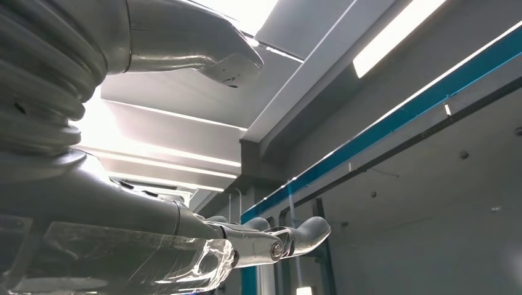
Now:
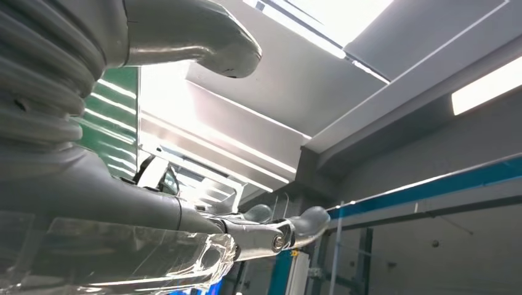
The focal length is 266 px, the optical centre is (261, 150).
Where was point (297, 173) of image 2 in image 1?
[242, 166]
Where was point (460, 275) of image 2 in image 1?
[397, 214]
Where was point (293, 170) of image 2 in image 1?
[238, 164]
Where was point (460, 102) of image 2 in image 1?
[361, 66]
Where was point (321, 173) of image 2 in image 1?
[265, 160]
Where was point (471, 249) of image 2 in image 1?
[400, 189]
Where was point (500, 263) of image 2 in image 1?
[421, 194]
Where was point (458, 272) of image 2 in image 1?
[395, 212]
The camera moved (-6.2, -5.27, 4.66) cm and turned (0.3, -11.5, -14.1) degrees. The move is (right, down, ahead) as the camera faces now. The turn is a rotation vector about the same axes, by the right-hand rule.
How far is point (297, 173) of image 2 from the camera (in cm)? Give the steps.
Match in image 1: (242, 166)
Lens distortion: small
With the camera's turn undone = (242, 166) rotated by (-0.3, 11.5, 14.1) degrees = (292, 169)
Disparity in x = 292 − 297 = -5 px, too small to triangulate
Depth by eye ≈ 373.6 cm
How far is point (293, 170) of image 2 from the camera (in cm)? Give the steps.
Match in image 1: (238, 164)
Lens distortion: small
With the camera's turn undone = (238, 164) rotated by (-0.3, 11.5, 14.1) degrees = (288, 166)
Disparity in x = 288 − 293 = -5 px, too small to triangulate
Depth by eye ≈ 372.6 cm
